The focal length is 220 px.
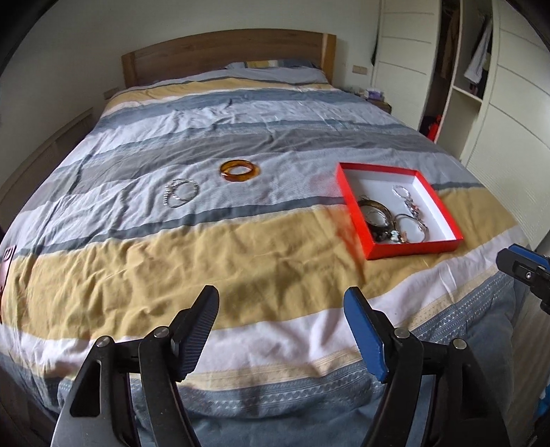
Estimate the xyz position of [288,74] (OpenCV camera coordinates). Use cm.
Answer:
(9.4, -112.1, 135.3)

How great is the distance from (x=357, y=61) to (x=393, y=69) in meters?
0.384

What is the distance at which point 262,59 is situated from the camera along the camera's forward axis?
1.430 metres

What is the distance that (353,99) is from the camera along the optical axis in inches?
41.77

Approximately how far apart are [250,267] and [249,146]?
0.360 m

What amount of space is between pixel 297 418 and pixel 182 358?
6.81 inches

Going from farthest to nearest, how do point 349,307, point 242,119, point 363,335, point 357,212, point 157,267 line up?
1. point 242,119
2. point 357,212
3. point 157,267
4. point 349,307
5. point 363,335

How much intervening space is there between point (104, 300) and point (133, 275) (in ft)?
0.207

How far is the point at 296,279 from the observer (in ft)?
0.844

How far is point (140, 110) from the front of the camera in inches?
37.31

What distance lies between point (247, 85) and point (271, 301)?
1395 mm

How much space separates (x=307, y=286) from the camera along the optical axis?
0.829 ft

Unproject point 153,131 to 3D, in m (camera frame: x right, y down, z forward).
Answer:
(-0.444, -0.338, 0.650)

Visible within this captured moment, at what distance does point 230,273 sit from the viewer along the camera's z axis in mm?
258

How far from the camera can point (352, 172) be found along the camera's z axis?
16.45 inches

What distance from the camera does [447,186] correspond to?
1.411 feet

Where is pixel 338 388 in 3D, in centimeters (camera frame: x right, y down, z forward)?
(6.2, 16.1, 15.9)

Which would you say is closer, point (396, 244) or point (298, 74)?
point (396, 244)

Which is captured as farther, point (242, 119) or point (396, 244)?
point (242, 119)

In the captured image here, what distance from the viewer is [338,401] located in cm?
15.3

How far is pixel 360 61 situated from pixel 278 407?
243.7cm

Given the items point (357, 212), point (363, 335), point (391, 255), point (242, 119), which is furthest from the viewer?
point (242, 119)

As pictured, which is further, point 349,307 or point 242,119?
point 242,119
